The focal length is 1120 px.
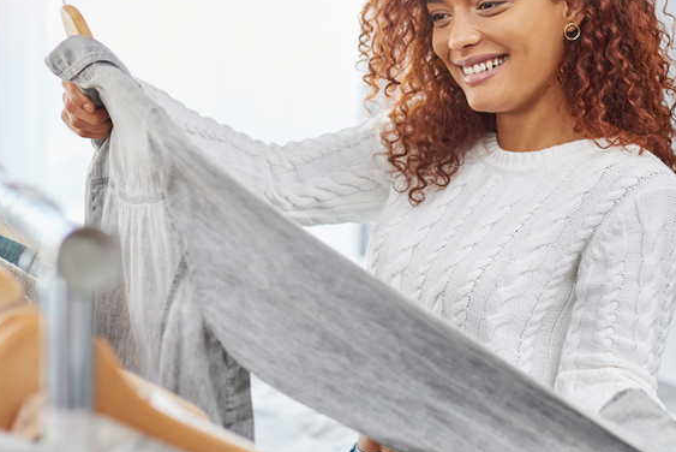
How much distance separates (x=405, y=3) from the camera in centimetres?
138

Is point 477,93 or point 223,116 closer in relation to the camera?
point 477,93

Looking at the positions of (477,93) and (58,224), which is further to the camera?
(477,93)

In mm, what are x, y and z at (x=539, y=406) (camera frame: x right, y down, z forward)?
(166, 148, 917)

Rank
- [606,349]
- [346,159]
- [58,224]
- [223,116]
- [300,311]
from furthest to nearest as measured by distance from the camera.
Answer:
[223,116] > [346,159] > [606,349] > [300,311] > [58,224]

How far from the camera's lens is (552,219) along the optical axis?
1173mm

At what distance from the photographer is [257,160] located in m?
1.27

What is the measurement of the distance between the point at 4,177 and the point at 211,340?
32 cm

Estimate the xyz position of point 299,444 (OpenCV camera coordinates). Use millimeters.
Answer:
(-77, 440, 2277)

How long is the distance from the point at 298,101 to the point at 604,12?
2.82m

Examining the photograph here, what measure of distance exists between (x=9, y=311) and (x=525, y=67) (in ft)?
2.34

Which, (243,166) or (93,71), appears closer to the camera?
(93,71)

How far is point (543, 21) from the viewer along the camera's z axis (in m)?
1.22

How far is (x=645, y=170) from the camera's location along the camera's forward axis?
1156 millimetres

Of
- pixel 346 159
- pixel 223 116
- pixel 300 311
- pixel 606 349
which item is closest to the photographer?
pixel 300 311

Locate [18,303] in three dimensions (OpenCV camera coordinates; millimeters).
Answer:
(-199, 48, 706)

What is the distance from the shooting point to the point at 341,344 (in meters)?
0.90

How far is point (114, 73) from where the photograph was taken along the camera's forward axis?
3.36 ft

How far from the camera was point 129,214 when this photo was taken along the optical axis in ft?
3.22

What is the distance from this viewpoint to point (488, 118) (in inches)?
54.0

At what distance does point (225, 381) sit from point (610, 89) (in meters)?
0.55

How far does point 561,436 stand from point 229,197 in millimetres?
337

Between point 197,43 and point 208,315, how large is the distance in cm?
301
